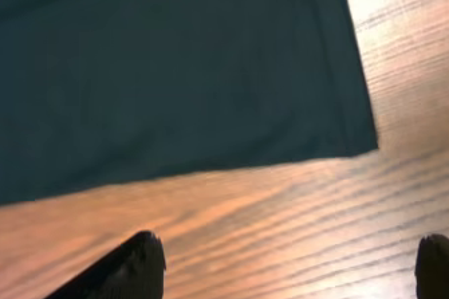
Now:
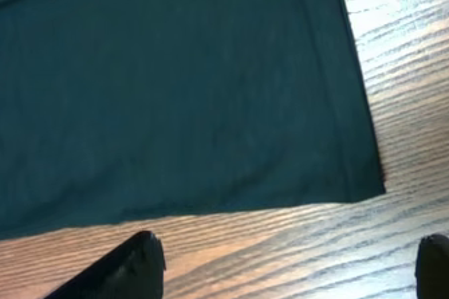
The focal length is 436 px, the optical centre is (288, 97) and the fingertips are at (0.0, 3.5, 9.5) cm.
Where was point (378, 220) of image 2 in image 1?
[372, 172]
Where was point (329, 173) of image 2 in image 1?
[332, 134]
